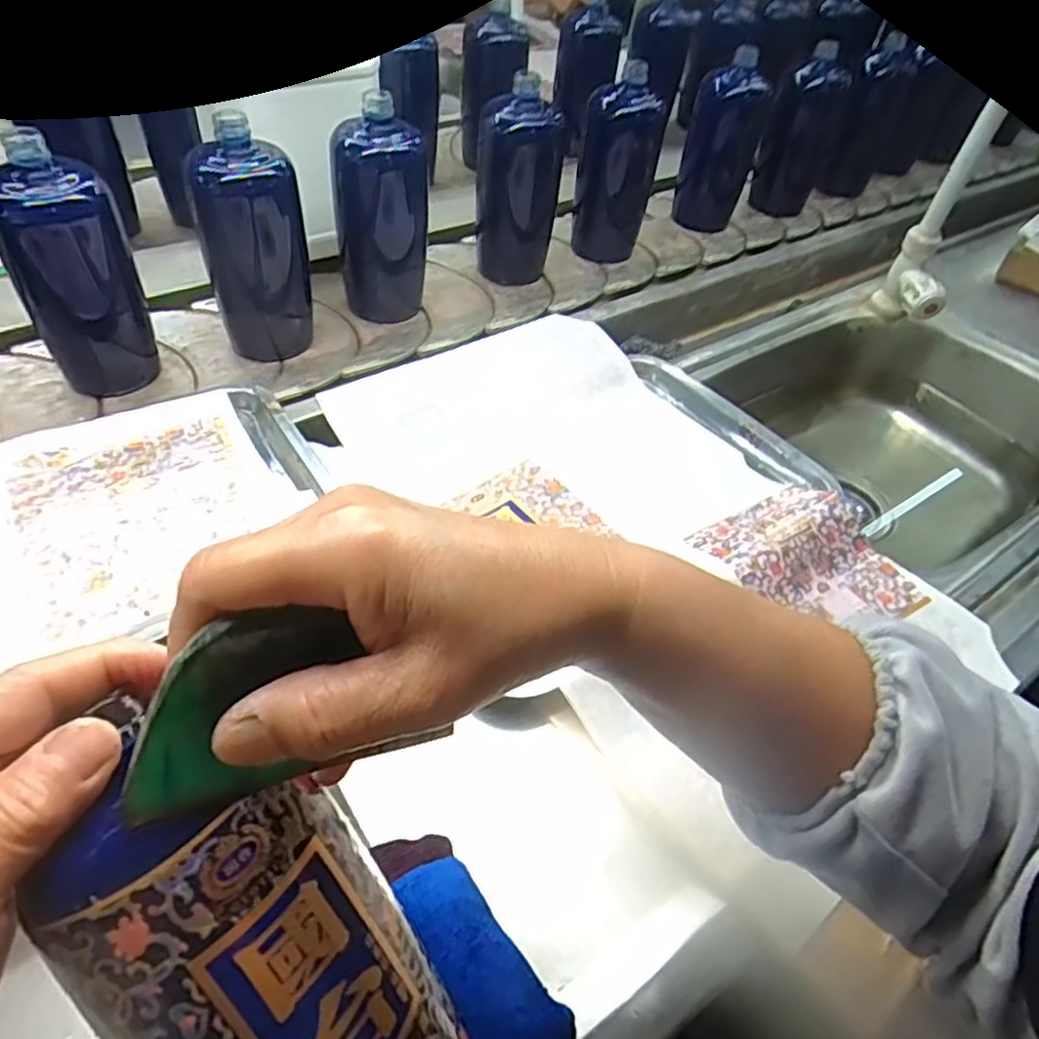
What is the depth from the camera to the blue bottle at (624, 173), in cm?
77.6
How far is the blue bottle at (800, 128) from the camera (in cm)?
92.5
